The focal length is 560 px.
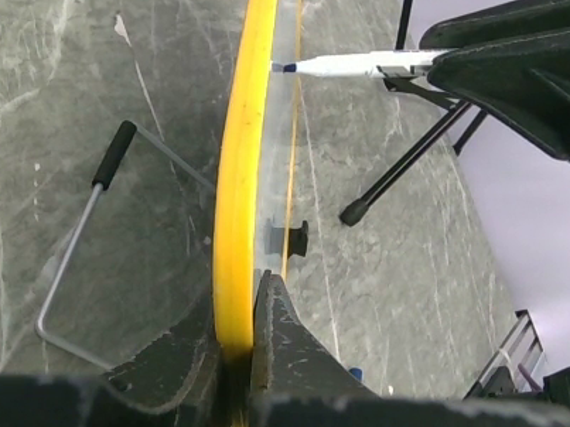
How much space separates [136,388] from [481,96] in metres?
0.19

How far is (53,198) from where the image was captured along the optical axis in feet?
1.00

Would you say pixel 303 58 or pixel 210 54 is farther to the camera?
pixel 303 58

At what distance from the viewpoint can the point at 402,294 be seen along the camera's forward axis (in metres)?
0.59

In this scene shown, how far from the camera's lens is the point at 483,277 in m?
0.80

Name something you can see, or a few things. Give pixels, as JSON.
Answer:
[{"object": "wire prop", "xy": [75, 241]}]

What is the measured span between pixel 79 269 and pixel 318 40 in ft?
1.37

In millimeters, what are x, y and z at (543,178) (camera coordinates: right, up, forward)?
(392, 52, 845)

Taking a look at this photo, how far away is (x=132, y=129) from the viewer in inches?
14.32

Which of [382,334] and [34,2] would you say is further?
[382,334]

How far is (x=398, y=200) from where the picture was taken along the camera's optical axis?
25.81 inches

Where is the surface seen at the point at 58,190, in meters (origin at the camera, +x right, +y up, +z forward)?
(-0.128, 0.013, 0.310)

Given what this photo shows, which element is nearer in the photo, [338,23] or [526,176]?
[338,23]

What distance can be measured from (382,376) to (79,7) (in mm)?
396

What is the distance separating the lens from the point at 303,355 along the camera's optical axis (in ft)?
0.30

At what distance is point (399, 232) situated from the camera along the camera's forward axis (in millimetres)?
632

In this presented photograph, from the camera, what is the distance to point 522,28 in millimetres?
214

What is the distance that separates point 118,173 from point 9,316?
0.372ft
